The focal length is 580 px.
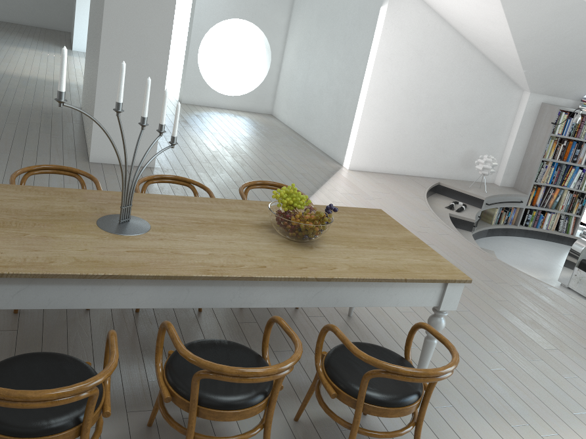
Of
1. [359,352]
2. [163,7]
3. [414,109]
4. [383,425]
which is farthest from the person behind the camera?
[414,109]

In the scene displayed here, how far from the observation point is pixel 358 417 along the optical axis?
2531 mm

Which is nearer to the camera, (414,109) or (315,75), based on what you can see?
(414,109)

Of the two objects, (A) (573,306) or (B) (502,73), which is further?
(B) (502,73)

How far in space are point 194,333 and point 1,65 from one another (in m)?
8.87

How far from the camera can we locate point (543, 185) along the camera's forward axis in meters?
9.02

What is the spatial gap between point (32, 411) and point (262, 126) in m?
8.14

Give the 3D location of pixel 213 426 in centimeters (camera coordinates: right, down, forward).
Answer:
(-39, 101, 287)

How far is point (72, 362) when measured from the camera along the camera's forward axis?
2316mm

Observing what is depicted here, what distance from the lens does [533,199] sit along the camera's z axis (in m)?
9.10

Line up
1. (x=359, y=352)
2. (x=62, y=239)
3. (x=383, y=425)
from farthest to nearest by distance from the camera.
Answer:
(x=383, y=425) → (x=62, y=239) → (x=359, y=352)

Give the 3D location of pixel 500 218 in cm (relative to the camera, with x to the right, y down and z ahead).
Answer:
(316, -2, 897)

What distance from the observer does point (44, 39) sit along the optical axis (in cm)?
1488

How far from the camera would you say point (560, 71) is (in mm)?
7931

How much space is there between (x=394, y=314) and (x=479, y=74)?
5239 mm

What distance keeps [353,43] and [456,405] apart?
598 cm

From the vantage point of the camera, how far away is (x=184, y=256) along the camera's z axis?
271 cm

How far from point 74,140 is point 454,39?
17.0ft

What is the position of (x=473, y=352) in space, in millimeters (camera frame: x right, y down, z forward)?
(1240, 912, 4078)

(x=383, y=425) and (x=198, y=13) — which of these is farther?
(x=198, y=13)

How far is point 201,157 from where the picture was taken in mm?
7293

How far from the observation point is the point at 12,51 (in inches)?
472

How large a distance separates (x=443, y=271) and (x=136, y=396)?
5.65 feet
